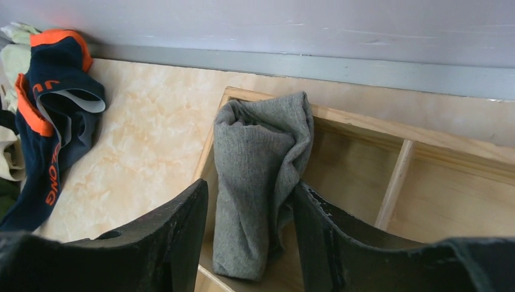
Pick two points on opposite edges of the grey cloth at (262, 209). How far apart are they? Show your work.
Real size ~ 10.1 cm
Endpoints: (262, 274), (263, 101)
Size in pixels = sqrt((263 - 262)**2 + (274 - 101)**2) = 173 px
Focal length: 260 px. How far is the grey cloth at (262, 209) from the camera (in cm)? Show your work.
Distance from the camera = focal length * real size / size in pixels = 260 * 10.1 / 173 = 15.2 cm
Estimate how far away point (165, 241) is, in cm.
7.8
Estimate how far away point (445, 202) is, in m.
0.141
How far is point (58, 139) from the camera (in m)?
0.330
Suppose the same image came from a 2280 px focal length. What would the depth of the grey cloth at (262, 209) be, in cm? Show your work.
Distance from the camera = focal length * real size / size in pixels = 2280 * 10.1 / 173 = 133.1 cm
